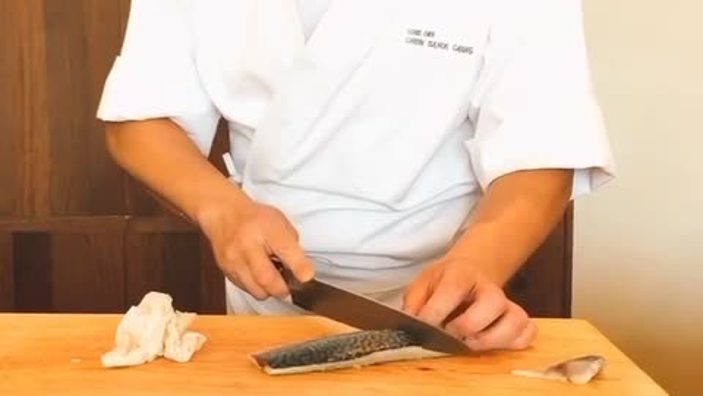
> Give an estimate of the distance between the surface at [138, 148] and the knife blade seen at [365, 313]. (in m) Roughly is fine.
0.5 m.
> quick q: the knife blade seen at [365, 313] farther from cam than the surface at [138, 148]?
No.
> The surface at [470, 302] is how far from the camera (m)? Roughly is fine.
1.8 m.
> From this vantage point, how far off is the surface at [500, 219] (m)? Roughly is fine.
2.0 m.
